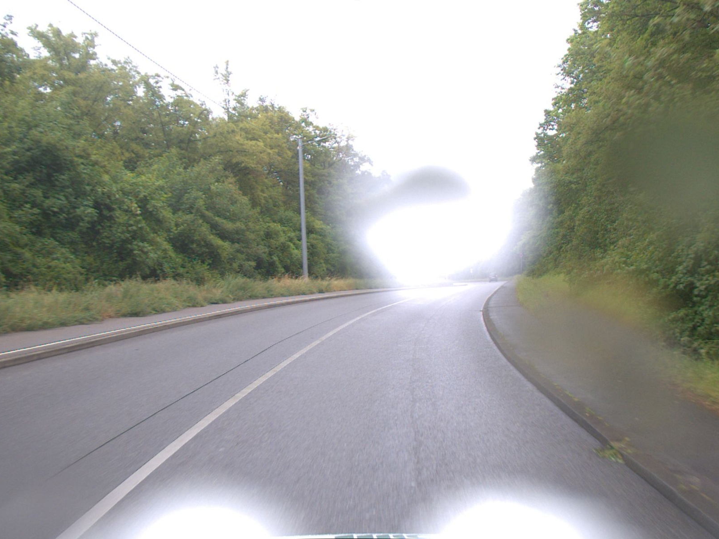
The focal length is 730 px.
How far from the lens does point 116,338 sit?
14217mm

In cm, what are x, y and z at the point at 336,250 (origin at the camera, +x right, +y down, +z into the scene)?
(-199, -154, 6325)

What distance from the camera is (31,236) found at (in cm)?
2329

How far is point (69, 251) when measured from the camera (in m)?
24.4

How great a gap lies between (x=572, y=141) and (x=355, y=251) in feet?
139

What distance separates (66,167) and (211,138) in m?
20.1

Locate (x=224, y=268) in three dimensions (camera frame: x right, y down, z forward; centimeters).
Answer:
(-632, -4, 3374)

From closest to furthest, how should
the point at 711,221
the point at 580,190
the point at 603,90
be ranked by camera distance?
the point at 603,90, the point at 711,221, the point at 580,190

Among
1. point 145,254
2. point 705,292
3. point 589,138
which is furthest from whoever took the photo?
point 145,254

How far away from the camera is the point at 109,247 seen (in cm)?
2692

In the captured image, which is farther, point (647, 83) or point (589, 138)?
point (589, 138)

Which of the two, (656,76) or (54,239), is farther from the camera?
(54,239)

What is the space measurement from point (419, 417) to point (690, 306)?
6.72 meters

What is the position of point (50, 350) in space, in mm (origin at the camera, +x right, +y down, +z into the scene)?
(-5080, 1265, 11890)

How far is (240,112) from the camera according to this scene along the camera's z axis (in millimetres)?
52307

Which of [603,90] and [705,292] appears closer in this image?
[603,90]

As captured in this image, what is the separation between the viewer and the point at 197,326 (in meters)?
18.3

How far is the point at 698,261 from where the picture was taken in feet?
38.3

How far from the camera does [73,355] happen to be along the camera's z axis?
12.0 metres

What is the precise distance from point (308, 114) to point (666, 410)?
67.0 meters

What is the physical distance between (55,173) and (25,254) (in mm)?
4253

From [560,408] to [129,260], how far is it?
21.1m

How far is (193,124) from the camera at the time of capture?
45630mm
